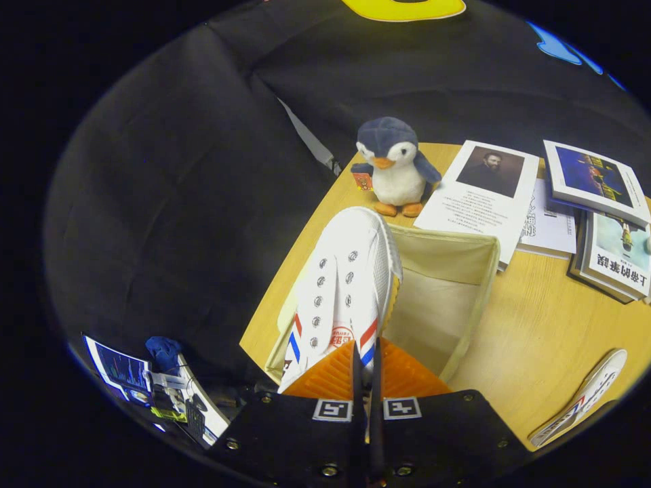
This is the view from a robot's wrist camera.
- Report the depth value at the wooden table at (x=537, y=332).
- 0.190 m, roughly.
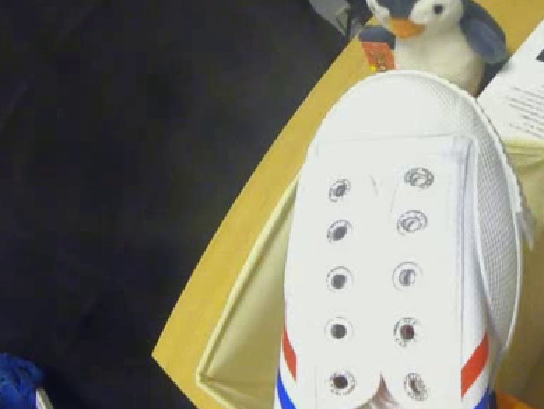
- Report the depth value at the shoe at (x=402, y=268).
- 0.124 m, roughly.
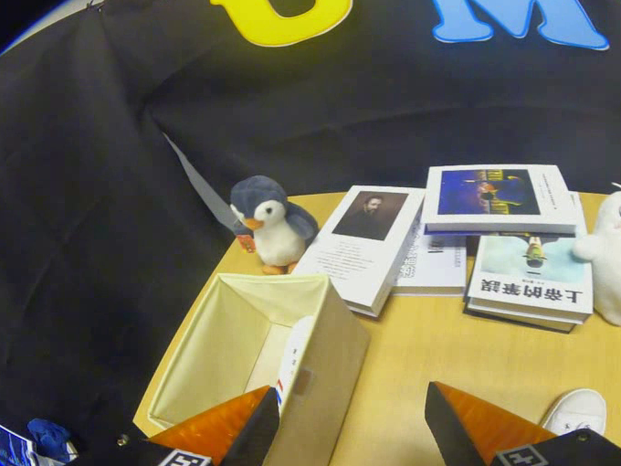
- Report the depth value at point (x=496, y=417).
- 0.079 m, roughly.
